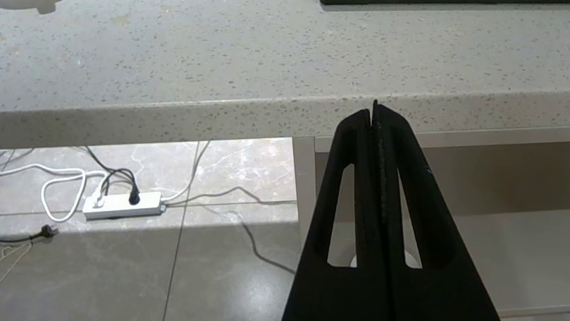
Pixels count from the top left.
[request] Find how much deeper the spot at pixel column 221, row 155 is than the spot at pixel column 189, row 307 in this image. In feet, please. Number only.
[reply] 1.0
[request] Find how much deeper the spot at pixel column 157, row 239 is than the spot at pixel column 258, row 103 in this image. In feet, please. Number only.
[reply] 3.0
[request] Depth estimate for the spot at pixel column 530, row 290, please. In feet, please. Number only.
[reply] 2.0
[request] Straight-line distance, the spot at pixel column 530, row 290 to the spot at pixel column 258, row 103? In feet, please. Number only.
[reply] 1.7
